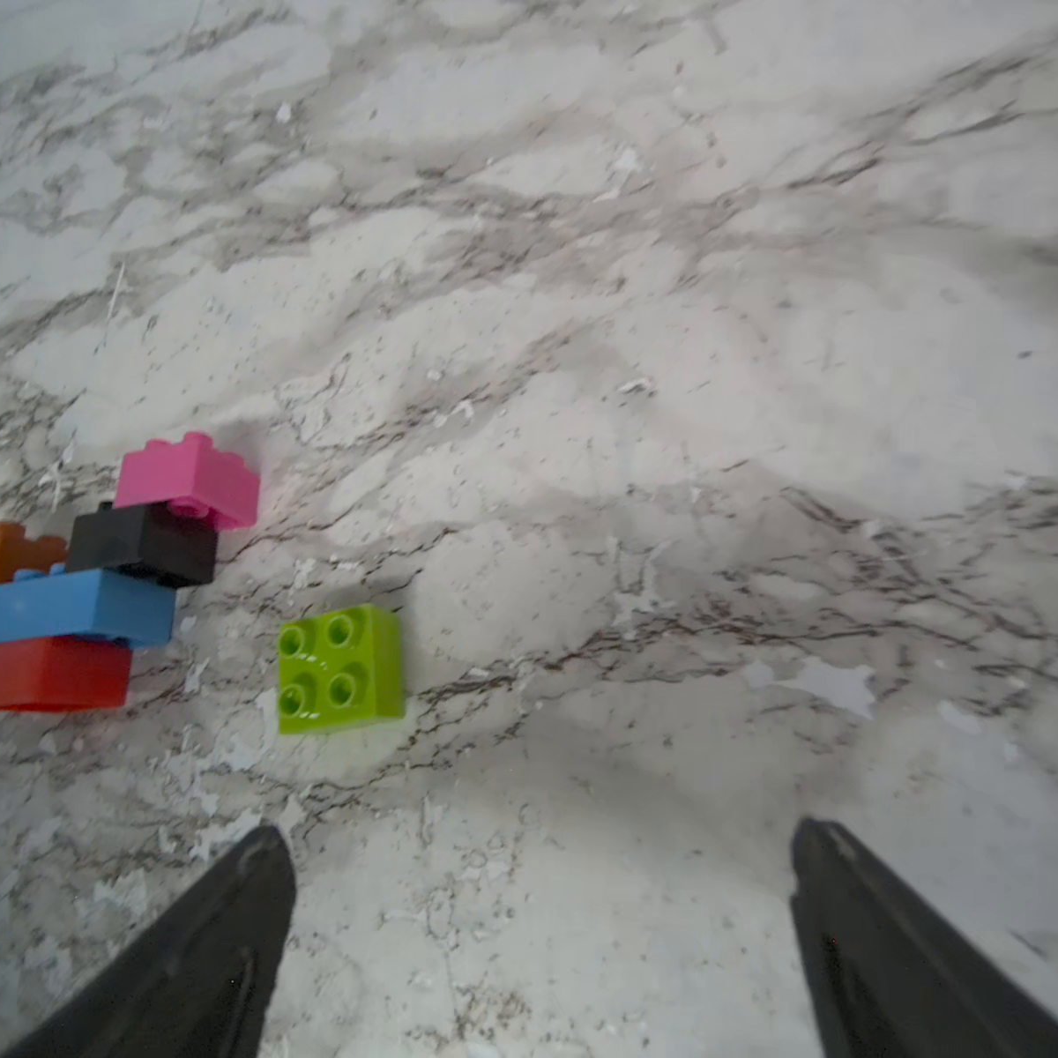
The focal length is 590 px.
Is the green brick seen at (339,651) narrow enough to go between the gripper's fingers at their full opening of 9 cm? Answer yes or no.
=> yes
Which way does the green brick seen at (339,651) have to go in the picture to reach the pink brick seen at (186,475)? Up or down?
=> up
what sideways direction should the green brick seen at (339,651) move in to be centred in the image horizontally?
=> right
